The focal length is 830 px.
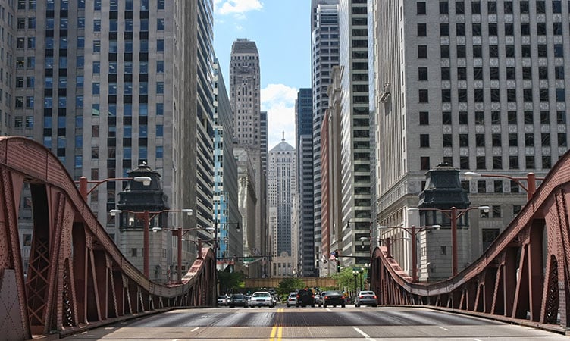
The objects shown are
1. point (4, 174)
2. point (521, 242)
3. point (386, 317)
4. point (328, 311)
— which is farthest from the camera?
point (328, 311)

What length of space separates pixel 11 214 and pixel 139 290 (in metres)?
22.1

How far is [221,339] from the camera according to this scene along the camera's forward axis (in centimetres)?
2603

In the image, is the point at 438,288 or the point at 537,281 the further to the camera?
the point at 438,288

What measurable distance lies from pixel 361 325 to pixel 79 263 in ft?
36.1

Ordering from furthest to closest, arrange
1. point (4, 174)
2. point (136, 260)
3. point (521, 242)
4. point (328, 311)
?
point (136, 260) > point (328, 311) > point (521, 242) > point (4, 174)

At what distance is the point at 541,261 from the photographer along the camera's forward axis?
30891mm

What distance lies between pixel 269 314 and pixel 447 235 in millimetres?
33188

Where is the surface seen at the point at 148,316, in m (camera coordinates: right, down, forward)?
(-7.21, 7.69, 43.94)

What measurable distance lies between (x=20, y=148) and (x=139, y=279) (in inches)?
812

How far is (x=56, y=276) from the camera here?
2641 centimetres

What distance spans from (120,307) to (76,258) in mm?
10062

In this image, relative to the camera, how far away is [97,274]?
1358 inches

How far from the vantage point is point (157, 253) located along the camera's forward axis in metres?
76.6

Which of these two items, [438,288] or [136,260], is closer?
[438,288]

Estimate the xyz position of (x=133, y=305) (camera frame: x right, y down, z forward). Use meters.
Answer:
(-8.26, 7.36, 45.31)

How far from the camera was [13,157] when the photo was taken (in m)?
22.4

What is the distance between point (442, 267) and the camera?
71.9 metres

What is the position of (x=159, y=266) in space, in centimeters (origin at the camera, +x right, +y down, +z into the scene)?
(-1158, 885, 7694)

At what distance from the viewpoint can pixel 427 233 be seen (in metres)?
72.2

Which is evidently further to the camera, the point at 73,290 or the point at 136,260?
the point at 136,260

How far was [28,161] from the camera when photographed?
23.7 m

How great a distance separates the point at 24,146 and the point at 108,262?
12098 mm
